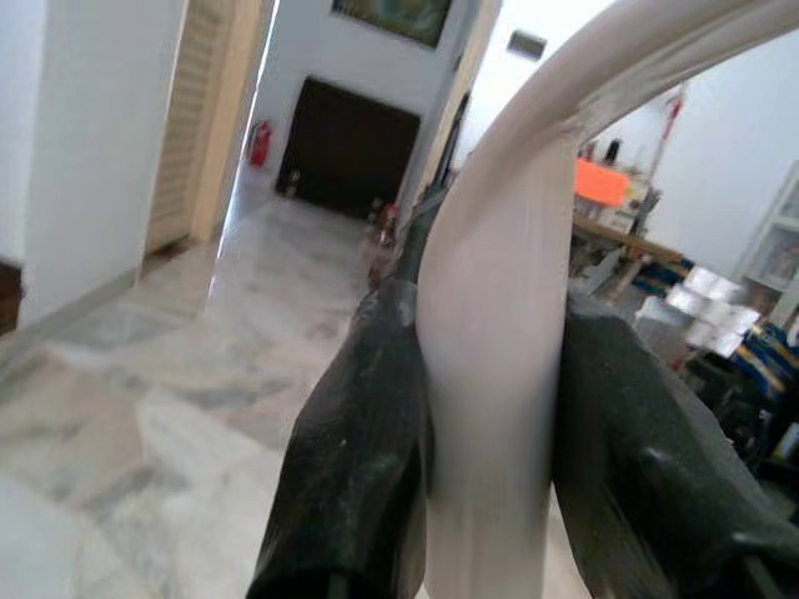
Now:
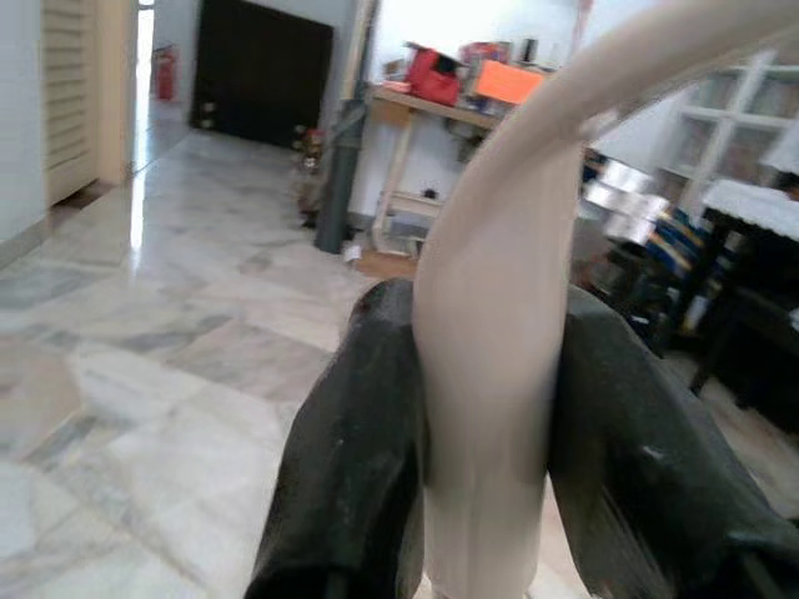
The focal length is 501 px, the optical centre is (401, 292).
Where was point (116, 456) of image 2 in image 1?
[166, 516]
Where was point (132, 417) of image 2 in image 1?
[187, 475]
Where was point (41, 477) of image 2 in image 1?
[93, 528]
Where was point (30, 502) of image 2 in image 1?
[77, 554]
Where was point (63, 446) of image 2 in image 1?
[117, 497]
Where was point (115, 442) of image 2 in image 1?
[167, 500]
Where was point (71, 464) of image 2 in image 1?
[123, 519]
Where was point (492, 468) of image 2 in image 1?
moved
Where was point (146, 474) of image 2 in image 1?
[191, 541]
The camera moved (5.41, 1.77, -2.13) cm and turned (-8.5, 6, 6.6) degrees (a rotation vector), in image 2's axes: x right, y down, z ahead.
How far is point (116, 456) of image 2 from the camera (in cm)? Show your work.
In image 1: (166, 516)
Lens distortion: small
Corrected for the turn = (166, 516) rotated by (8.5, -6, -6.6) degrees = (138, 469)
Shift in x = 138 - 116 = 22 px
Pixels from centre = 138 - 401 = -263 px
Depth = (focal length * move right - pixels from centre * move ahead) / shift = (501 * 5.41 - (-263) * (-2.13)) / 22 = (2710.41 - 560.19) / 22 = 2150.22 / 22 = 97.7 cm
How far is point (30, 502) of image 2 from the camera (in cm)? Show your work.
In image 1: (77, 554)
Lens distortion: small
Corrected for the turn = (77, 554) rotated by (8.5, -6, -6.6) degrees = (53, 518)
Shift in x = 53 - 30 = 23 px
Pixels from centre = 53 - 401 = -348 px
Depth = (focal length * move right - pixels from centre * move ahead) / shift = (501 * 5.41 - (-348) * (-2.13)) / 23 = (2710.41 - 741.24) / 23 = 1969.17 / 23 = 85.6 cm
